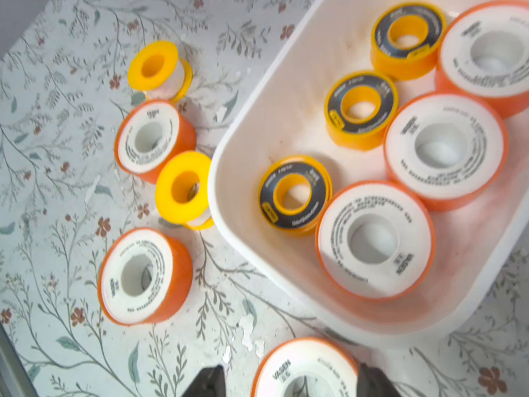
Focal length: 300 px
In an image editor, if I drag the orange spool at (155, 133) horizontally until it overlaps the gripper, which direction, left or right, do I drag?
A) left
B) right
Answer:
B) right
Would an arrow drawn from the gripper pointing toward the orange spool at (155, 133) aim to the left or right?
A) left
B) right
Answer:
A) left
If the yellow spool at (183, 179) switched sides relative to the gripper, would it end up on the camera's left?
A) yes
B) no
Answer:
B) no
